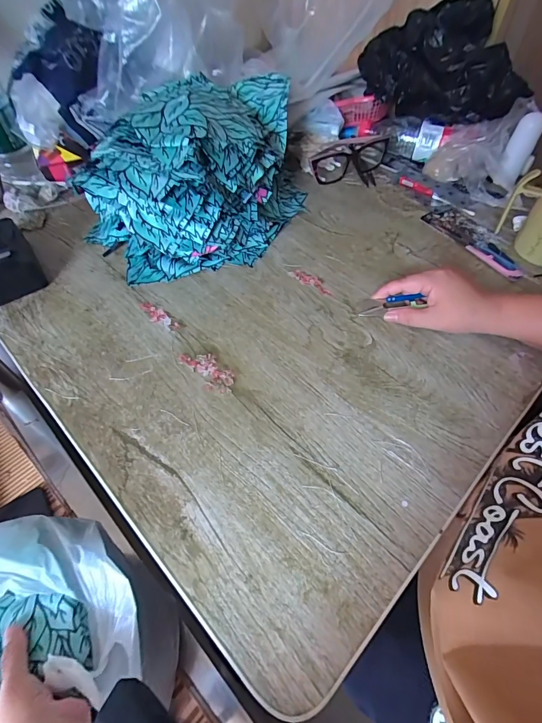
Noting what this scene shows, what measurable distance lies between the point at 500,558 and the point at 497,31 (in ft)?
2.567

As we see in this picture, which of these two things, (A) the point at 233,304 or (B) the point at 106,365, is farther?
(A) the point at 233,304

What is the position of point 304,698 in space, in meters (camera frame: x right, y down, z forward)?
(0.023, 0.227, 0.246)

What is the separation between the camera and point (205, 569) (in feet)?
0.949

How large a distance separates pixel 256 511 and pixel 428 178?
57.9cm

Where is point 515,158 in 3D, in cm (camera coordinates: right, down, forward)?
(38.9, -32.3, 57.9)

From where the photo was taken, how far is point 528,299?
1.260 ft

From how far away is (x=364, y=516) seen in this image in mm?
311

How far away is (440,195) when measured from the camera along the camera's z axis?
57.2 cm

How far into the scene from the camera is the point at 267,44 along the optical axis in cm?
69.6

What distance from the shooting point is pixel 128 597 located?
1.185ft

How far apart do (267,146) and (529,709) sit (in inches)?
21.88

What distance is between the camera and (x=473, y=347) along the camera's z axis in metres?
0.409

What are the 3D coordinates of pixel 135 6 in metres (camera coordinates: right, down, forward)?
(-0.170, -0.447, 0.459)

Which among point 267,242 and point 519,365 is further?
point 267,242

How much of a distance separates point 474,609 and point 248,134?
20.18 inches

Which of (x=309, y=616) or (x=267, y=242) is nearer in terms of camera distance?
(x=309, y=616)

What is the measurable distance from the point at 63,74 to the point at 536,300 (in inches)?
26.47

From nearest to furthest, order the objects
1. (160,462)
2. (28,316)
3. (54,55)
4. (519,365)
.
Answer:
1. (160,462)
2. (519,365)
3. (28,316)
4. (54,55)

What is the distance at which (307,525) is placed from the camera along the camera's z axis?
1.006 feet

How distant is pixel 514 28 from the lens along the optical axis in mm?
608

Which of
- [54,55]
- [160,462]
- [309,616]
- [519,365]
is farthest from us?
[54,55]

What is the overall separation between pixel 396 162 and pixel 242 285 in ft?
1.278
